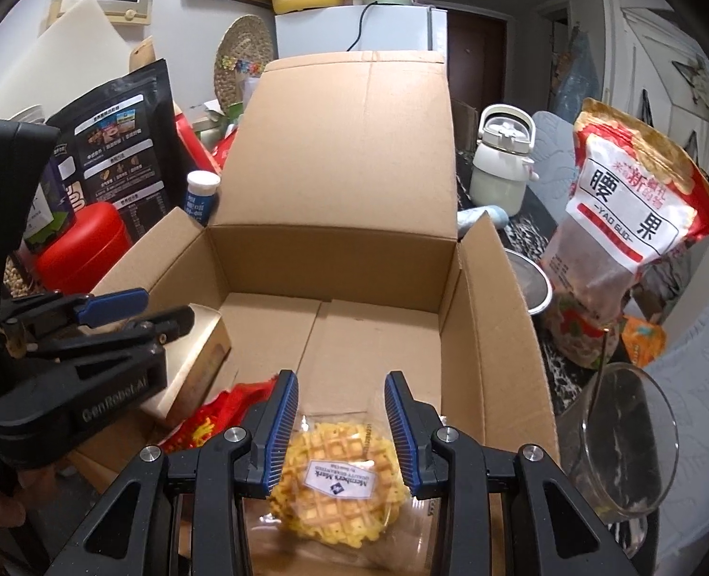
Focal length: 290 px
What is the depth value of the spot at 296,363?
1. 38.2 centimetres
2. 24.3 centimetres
2.
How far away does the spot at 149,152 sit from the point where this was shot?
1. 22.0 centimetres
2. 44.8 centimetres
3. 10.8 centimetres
1.
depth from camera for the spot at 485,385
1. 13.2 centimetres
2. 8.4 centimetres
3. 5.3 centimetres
1.
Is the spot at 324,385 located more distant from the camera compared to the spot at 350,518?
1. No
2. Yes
2.
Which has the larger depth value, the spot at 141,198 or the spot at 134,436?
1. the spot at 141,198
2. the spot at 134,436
1.
